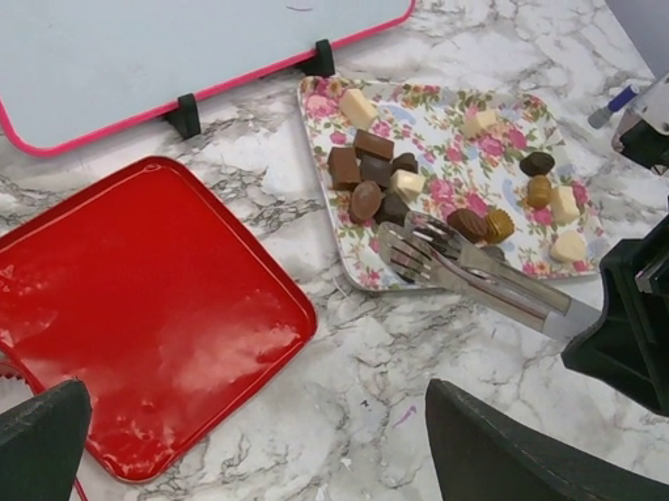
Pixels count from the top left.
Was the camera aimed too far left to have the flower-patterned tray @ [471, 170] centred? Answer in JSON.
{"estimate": "yes"}
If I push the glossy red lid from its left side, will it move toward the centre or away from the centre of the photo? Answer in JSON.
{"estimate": "toward the centre"}
